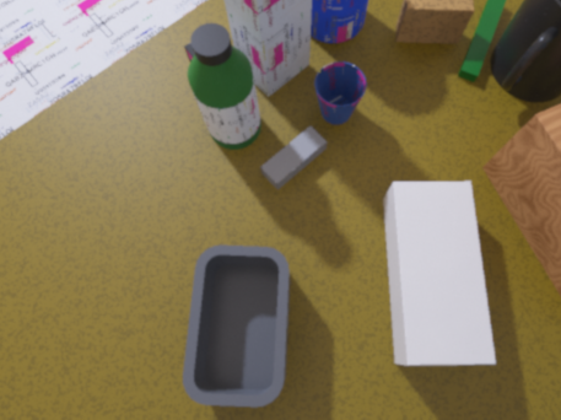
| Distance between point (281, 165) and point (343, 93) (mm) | 106 |
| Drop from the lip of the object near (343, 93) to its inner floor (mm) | 47 |
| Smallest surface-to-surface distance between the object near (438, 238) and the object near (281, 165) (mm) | 79 |
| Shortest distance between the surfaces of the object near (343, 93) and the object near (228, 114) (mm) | 57 |
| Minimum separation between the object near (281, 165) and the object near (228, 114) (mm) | 32 |
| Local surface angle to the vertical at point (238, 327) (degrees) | 90 |
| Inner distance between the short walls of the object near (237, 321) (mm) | 107 |
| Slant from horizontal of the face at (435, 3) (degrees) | 2 |
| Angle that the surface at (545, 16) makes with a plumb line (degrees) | 1 |
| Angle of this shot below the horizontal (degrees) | 73 |
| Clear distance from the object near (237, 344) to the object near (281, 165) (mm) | 70 |
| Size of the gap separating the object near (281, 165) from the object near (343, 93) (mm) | 19 |
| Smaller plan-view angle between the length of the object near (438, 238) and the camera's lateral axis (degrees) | 90 |
